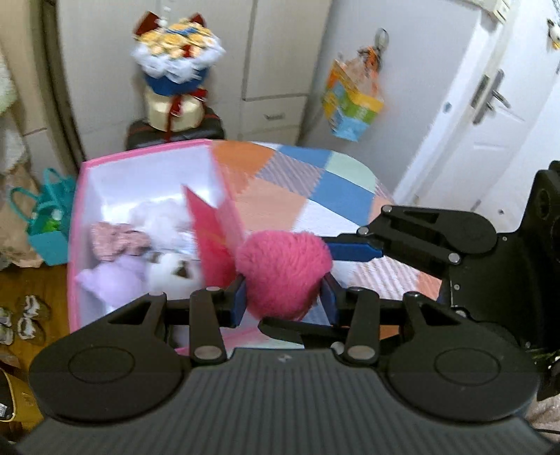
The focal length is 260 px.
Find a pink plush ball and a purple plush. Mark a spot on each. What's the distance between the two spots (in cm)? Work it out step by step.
Pink plush ball: pixel (282, 266), depth ≈ 14.2 cm
Purple plush: pixel (117, 283), depth ≈ 24.8 cm
Difference across the image ≈ 19.4 cm
Depth difference = 24.8 - 14.2 = 10.6 cm
Total distance = sqrt(difference across the image^2 + depth difference^2) = sqrt(19.4^2 + 10.6^2) = 22.1 cm
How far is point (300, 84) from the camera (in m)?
1.11
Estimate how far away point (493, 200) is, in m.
1.25
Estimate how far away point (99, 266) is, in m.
0.25
